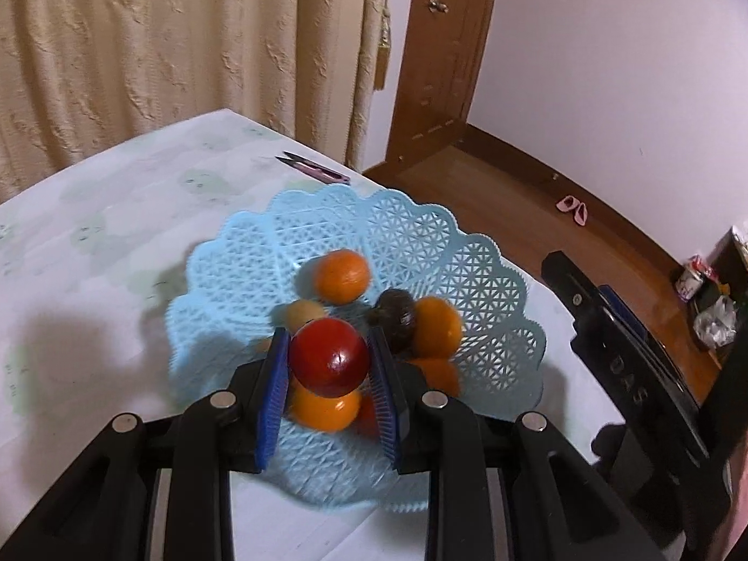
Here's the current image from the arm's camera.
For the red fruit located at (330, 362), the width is twenty-nine millimetres.
